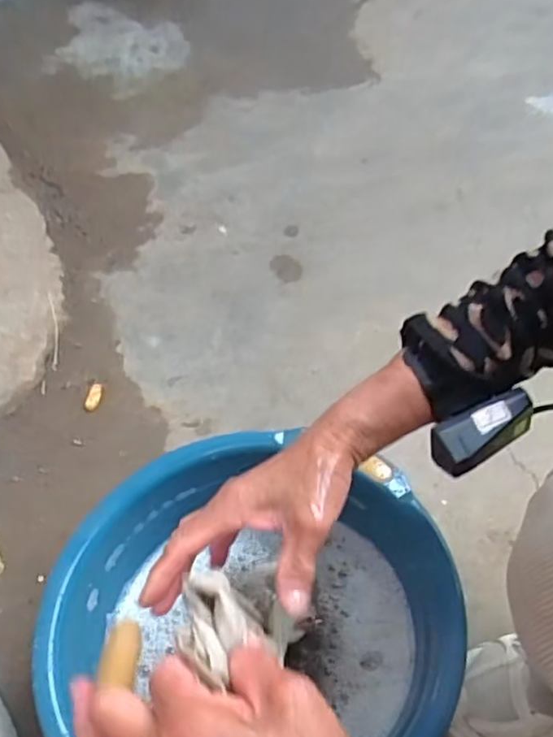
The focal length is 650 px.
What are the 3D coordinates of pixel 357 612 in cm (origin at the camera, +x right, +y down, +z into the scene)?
(7.3, 22.4, 55.9)

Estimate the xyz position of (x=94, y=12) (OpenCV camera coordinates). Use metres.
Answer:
(-0.333, -0.649, 1.375)

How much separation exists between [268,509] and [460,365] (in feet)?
0.489

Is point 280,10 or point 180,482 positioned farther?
point 280,10

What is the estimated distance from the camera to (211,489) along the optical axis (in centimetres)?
60.9

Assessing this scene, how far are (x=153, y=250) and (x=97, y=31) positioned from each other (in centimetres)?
59.8

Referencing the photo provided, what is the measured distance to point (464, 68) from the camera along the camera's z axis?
115.5 centimetres

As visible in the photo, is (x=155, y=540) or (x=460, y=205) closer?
(x=155, y=540)

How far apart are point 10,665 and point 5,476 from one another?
0.701ft

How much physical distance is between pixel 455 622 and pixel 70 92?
1.072 meters

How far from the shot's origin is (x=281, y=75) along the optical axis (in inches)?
45.95

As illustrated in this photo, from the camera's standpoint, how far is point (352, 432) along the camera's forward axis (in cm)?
40.3

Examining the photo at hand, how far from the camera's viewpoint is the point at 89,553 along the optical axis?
0.542m

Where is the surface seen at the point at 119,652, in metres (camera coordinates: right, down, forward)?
(-0.076, 0.137, 0.297)

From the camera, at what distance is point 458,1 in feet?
4.185

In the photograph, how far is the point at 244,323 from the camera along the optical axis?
841 millimetres

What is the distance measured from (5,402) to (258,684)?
60.6 cm

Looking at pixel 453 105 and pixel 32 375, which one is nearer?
pixel 32 375

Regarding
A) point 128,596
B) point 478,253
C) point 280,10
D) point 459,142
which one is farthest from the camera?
point 280,10

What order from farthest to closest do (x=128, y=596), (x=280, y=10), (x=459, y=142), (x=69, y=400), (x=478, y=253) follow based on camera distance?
(x=280, y=10), (x=459, y=142), (x=478, y=253), (x=69, y=400), (x=128, y=596)

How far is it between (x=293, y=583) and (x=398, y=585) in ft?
0.764

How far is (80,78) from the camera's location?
4.039 ft

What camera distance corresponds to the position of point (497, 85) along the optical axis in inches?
44.19
